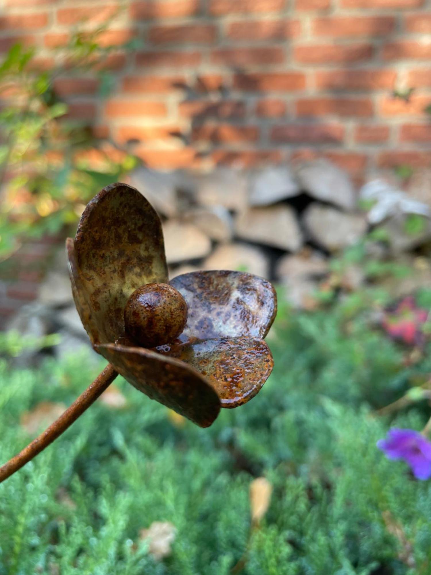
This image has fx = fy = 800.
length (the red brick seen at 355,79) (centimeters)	21.5
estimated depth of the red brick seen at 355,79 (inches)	85.1
